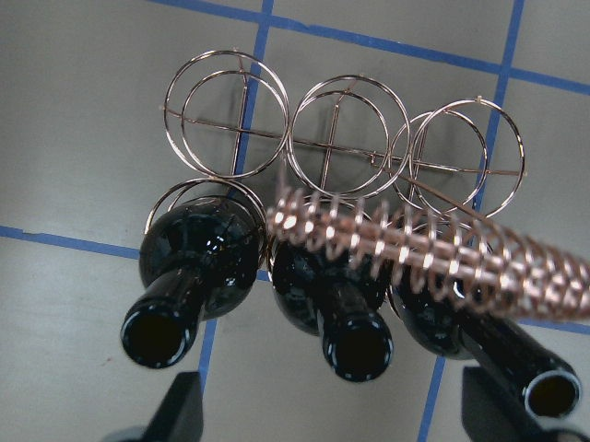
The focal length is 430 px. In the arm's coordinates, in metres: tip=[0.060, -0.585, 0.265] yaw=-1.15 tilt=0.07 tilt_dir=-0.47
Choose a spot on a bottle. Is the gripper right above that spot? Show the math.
Bottle: at (199, 253)
Going straight down, the gripper lands at: (325, 365)
Offset right in the picture ≈ -0.060 m
Offset up in the picture ≈ 0.040 m
Picture right, in the arm's axes = (cos(yaw), sin(yaw)) = (cos(-1.15), sin(-1.15)) = (0.408, -0.913)
Picture up, in the arm's axes = (-sin(yaw), cos(yaw)) = (0.913, 0.408)
Move = offset right × picture right + offset up × picture up = -0.060 × (0.408, -0.913) + 0.040 × (0.913, 0.408) = (0.012, 0.071) m
Target = tip + move = (0.060, -0.585) + (0.012, 0.071) = (0.072, -0.514) m
Distance to move = √(0.012² + 0.071²) = 0.072 m
Lined up (within 0.02 m)? 0.072 ≥ 0.02, so no
